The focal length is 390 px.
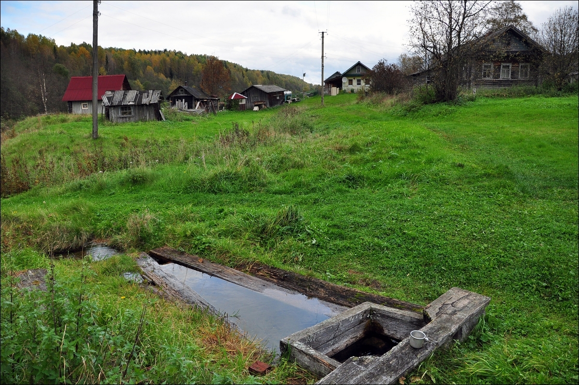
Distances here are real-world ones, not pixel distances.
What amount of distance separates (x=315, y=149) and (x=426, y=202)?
4.91 meters

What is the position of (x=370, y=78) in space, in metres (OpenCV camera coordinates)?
(6.97, -9.76, 33.78)

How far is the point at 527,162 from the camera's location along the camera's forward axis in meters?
8.32

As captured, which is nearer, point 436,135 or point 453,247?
point 453,247

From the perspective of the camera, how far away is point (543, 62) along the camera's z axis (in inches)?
877

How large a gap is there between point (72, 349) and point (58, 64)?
55.2 m

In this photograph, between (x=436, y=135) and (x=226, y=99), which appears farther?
(x=226, y=99)

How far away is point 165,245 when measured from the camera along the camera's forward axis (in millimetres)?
6891

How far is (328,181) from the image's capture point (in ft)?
29.3

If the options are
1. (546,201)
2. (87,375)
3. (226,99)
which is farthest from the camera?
(226,99)

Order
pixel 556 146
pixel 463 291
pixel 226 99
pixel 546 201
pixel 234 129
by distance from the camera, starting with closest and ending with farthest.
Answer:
pixel 463 291 → pixel 546 201 → pixel 556 146 → pixel 234 129 → pixel 226 99

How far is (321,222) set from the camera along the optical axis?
6.84 metres

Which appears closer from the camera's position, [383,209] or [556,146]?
[383,209]

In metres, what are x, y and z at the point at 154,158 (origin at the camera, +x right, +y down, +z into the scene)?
(-4.32, -1.08, 12.62)

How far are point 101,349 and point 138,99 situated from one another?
96.4 feet

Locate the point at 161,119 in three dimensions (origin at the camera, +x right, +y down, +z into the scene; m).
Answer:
(-9.86, -5.65, 30.34)

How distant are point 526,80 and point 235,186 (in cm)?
2321

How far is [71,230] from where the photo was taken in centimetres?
745

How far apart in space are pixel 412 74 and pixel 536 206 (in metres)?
24.3

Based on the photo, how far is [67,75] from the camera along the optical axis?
4953cm

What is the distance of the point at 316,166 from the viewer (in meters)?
9.95

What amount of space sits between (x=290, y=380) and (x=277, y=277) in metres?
2.21

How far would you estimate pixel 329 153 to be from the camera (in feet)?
35.7
